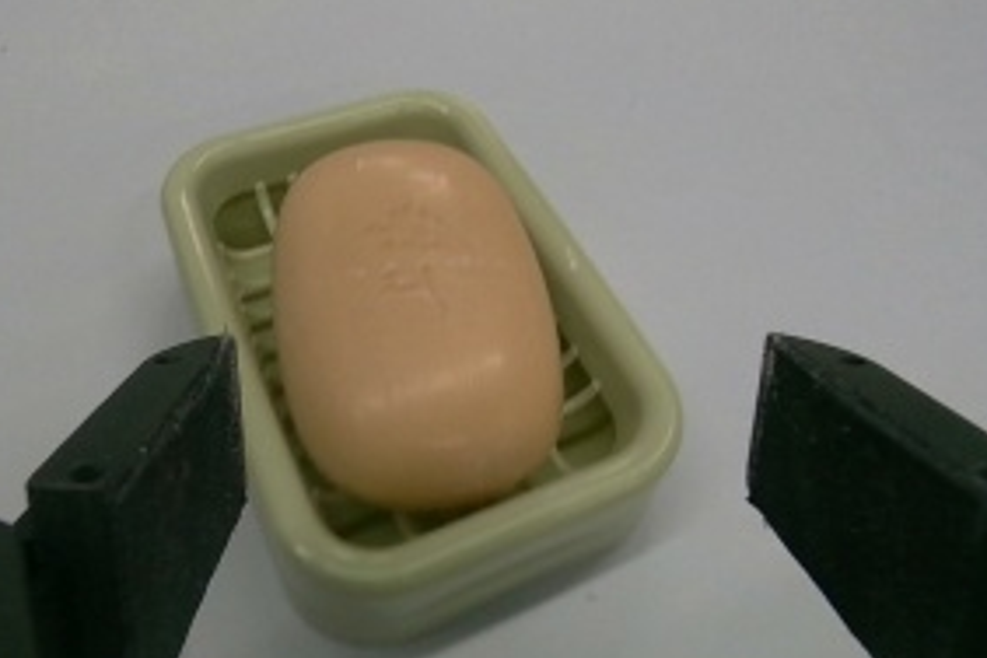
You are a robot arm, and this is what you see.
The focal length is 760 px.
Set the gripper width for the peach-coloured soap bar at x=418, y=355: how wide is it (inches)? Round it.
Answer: My estimate is 2 in.
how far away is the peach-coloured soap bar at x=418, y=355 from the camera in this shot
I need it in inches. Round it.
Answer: Close to 6 in.
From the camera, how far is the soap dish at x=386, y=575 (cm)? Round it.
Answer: Roughly 13 cm.
